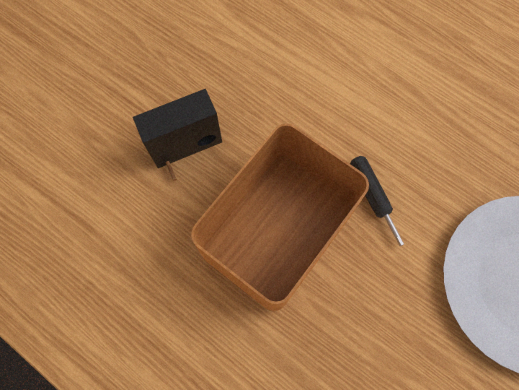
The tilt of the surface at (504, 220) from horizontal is 14°.
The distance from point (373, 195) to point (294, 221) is 9.1 cm.
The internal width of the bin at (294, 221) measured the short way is 10.5 cm.
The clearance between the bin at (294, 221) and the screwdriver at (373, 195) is 1.5 cm.
